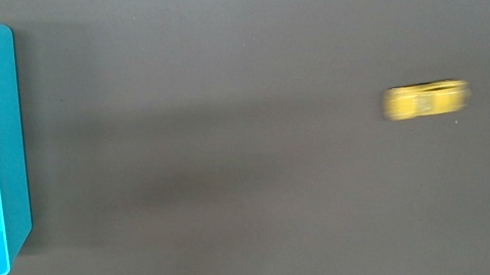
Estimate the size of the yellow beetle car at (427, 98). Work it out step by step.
True size ~ 11.7 cm
Opposite edges: (384, 105), (469, 92)
Size in pixels = sqrt((469 - 384)**2 + (105 - 92)**2) = 86 px
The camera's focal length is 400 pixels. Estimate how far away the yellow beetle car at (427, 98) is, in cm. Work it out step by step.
Distance = focal length * true size / size in pixels = 400 * 11.7 / 86 = 54.4 cm
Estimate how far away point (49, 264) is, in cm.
56.1
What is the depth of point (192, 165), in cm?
52.8
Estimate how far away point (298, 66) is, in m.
0.49
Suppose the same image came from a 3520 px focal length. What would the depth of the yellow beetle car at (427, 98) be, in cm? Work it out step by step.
Distance = focal length * true size / size in pixels = 3520 * 11.7 / 86 = 478.9 cm
